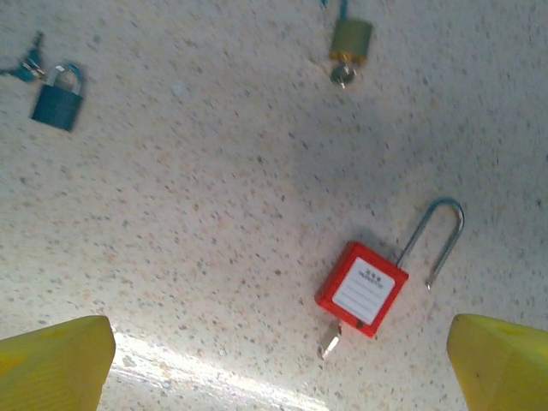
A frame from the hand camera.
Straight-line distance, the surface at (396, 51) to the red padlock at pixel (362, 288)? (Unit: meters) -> I get 0.16 m.
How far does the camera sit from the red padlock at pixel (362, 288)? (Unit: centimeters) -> Maybe 20 cm.
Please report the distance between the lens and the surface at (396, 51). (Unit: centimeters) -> Somewhere near 23 cm.
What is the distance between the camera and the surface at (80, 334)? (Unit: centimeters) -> Depth: 8 cm.
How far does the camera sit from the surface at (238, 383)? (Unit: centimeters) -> Approximately 21 cm.
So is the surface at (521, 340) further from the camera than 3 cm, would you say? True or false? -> True
